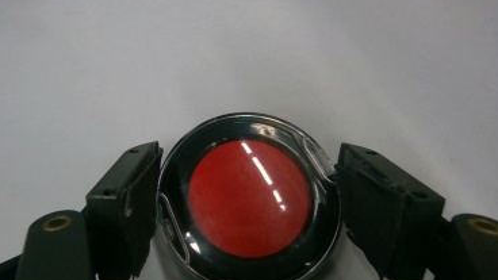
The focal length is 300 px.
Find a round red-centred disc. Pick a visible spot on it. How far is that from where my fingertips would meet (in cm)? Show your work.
Where the fingertips would meet: pixel (242, 164), depth ≈ 11.2 cm
Round red-centred disc: pixel (249, 200), depth ≈ 8.4 cm
Ahead = object depth − fingertip depth = 8.4 − 11.2 = -2.8 cm
Right of the fingertips ≈ 0.0 cm
Down from the fingertips ≈ 0.9 cm
Distance = √(ahead² + right² + down²) = √((-2.8)² + 0.0² + 0.9²) = 2.9 cm
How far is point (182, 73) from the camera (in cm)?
13.2
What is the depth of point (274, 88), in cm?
12.7
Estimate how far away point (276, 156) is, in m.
0.089
